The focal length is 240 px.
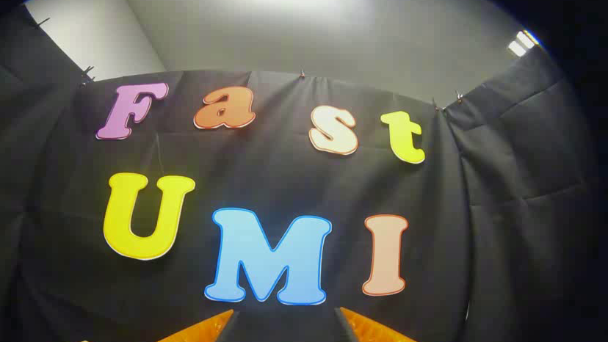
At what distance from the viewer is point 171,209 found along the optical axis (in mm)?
555

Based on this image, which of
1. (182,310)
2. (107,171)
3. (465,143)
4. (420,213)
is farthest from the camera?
(465,143)

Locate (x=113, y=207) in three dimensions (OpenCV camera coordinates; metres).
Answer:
(-0.541, 0.087, 0.501)

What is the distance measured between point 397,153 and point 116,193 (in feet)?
3.112

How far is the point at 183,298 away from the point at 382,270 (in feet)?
1.924

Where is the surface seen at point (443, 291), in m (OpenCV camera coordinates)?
(0.504, 0.448, 0.615)

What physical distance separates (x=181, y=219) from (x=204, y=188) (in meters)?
0.116

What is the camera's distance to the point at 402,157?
829 millimetres

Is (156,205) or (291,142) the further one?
(291,142)

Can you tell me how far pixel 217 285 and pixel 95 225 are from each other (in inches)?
16.96

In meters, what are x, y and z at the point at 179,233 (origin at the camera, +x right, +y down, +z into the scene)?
(-0.333, 0.178, 0.541)

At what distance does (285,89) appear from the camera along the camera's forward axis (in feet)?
2.847

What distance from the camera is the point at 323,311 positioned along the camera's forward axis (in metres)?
0.538

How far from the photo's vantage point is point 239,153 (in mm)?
687

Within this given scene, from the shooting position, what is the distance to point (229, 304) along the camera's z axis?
1.602 feet

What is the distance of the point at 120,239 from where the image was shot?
47.5cm

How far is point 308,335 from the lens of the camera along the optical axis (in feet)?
1.627

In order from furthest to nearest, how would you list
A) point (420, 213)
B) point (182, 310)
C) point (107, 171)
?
point (420, 213) → point (107, 171) → point (182, 310)

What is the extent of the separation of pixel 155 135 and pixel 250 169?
1.129ft

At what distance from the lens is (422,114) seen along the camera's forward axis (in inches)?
39.35

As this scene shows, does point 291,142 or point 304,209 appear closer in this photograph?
point 304,209

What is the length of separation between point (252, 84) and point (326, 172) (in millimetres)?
480

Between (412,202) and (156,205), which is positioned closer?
(156,205)
